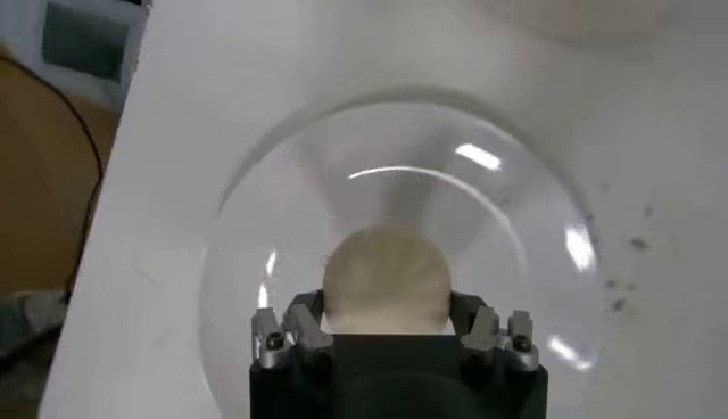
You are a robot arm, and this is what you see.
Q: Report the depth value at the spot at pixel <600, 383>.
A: 32.6 centimetres
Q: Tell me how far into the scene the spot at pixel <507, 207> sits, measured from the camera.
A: 30.2 centimetres
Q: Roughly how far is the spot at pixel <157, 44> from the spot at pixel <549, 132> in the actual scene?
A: 33.3 centimetres
